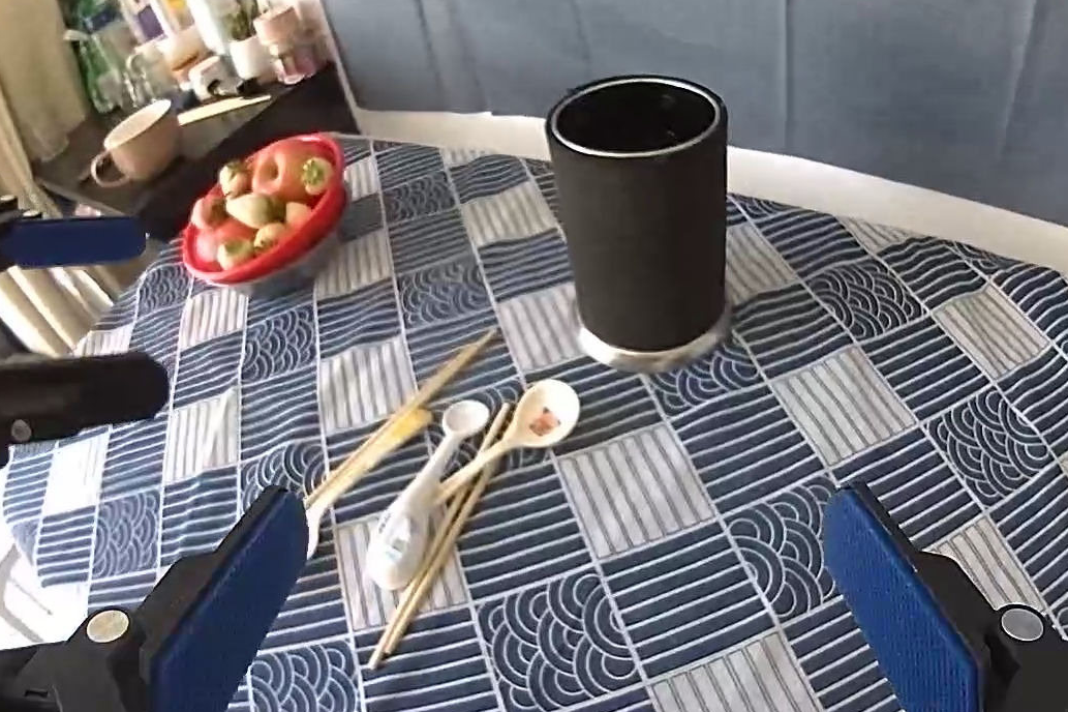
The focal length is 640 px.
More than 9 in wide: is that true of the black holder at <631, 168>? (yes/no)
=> No
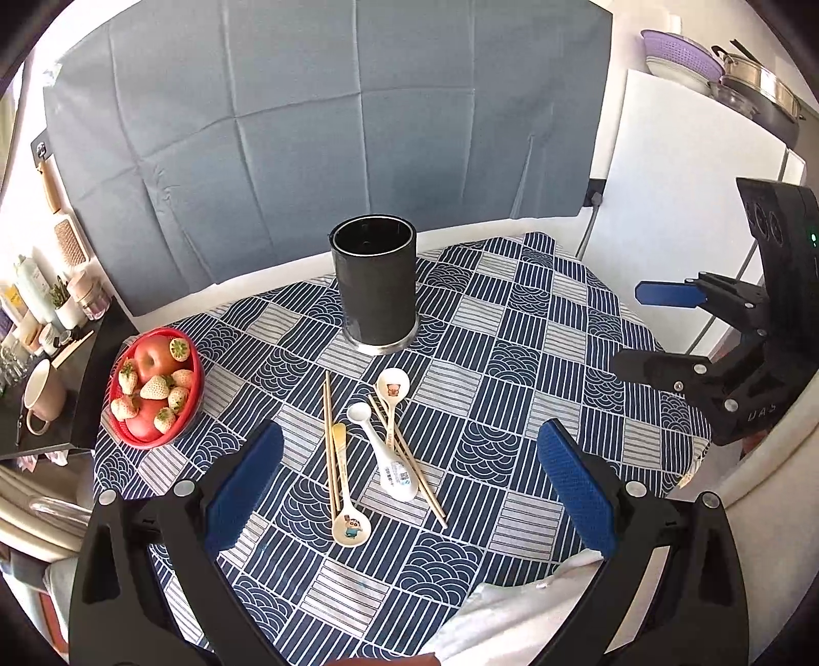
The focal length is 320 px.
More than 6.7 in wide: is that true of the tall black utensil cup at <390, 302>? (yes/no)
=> No
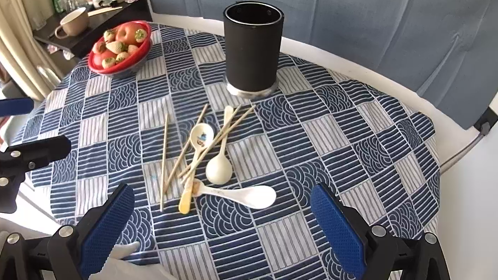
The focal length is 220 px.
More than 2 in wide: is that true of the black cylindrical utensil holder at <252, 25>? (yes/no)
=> Yes
